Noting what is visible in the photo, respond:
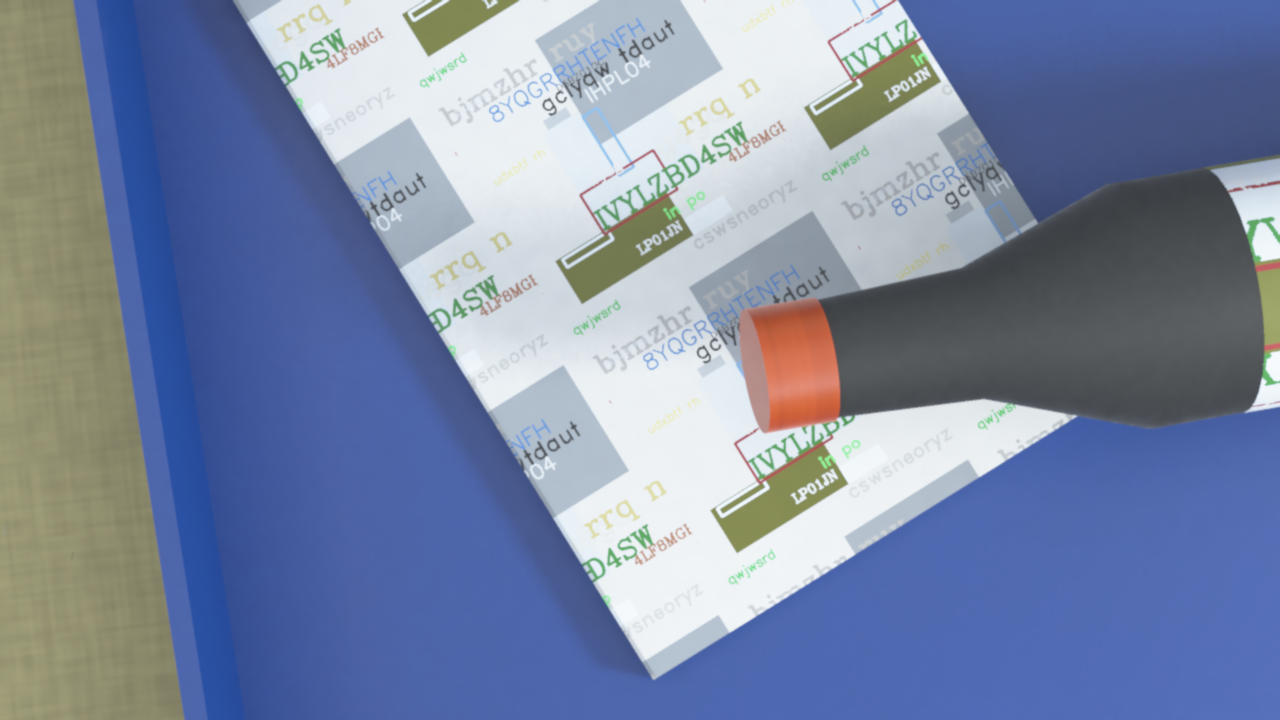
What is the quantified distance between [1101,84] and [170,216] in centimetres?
24.0

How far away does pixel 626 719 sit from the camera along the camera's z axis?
35.40 inches

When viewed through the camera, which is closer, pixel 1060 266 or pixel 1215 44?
pixel 1060 266

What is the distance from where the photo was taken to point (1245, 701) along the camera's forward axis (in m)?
0.899

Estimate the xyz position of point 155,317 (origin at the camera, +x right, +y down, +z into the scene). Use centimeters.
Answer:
(-11.6, -1.0, 85.2)

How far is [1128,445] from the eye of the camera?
35.53 inches

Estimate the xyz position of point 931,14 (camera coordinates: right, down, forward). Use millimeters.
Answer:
(75, -88, 909)

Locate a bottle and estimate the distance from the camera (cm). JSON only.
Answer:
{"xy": [1056, 316], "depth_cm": 83.1}

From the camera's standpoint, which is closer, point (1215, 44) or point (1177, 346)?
point (1177, 346)

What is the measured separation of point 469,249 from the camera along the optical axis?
89.4 centimetres

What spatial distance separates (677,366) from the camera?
892 millimetres

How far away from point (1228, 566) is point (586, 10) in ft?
0.706

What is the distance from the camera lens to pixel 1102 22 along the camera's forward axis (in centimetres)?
90.9

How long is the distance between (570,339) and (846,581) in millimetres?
93

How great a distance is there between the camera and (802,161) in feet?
2.935

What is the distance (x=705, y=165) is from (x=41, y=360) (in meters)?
0.177

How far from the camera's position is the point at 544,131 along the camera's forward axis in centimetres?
89.5
